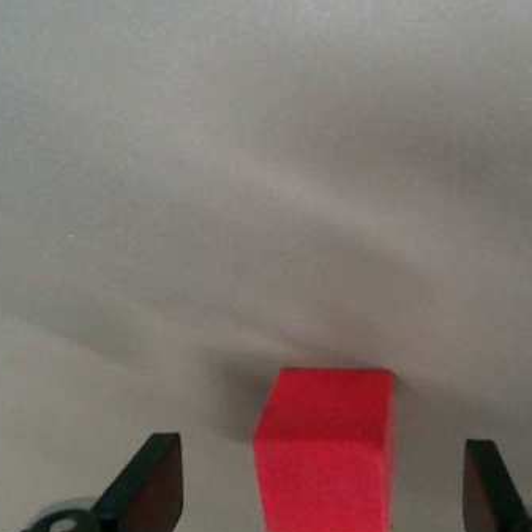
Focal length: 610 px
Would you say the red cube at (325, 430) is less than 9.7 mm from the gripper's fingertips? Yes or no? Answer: no
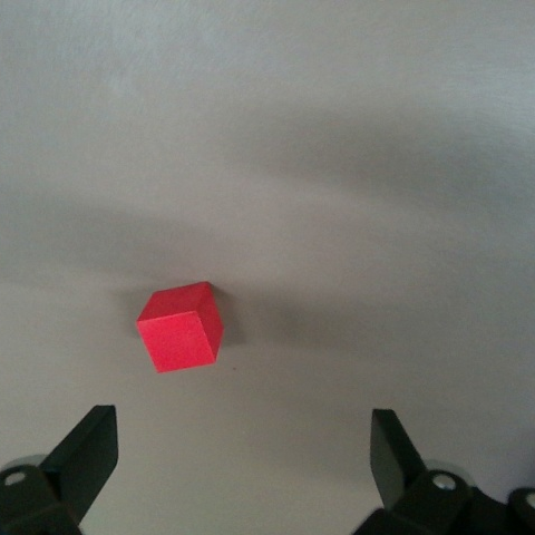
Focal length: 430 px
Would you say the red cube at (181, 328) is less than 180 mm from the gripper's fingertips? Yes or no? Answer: yes
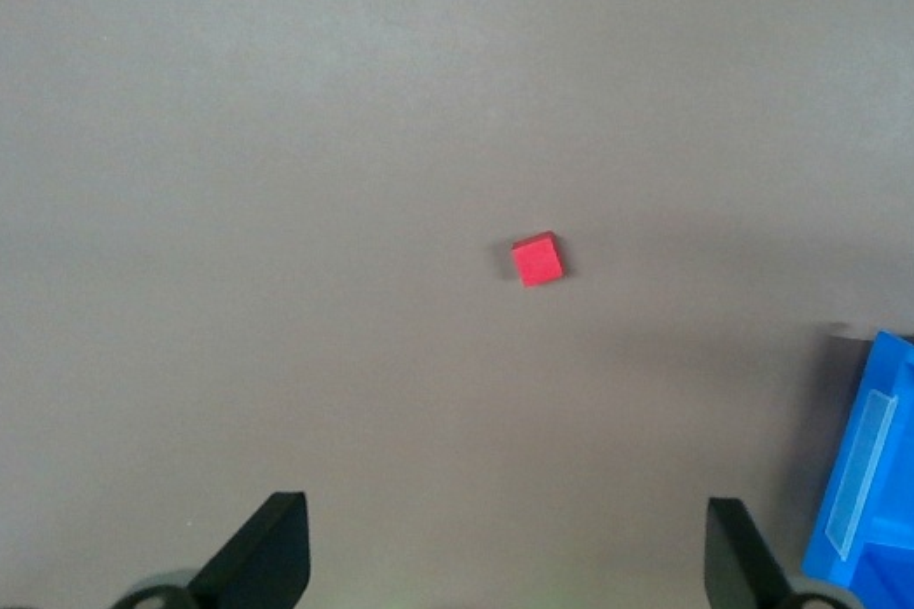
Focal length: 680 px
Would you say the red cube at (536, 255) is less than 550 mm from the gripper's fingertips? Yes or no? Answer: yes
